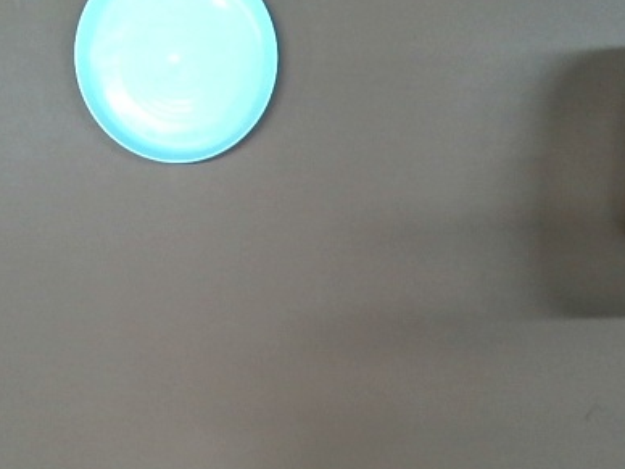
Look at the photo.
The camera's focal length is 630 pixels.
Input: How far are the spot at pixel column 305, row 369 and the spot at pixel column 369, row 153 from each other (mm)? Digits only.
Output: 225
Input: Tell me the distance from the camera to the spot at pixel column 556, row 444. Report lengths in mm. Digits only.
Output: 666
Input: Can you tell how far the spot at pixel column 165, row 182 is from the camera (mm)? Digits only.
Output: 604
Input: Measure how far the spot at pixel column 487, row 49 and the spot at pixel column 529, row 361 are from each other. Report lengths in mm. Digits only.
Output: 311
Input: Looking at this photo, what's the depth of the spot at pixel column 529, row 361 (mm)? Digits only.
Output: 652
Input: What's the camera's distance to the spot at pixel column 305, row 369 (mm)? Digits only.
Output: 636
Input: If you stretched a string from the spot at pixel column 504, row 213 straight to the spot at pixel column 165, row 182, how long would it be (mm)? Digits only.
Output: 333
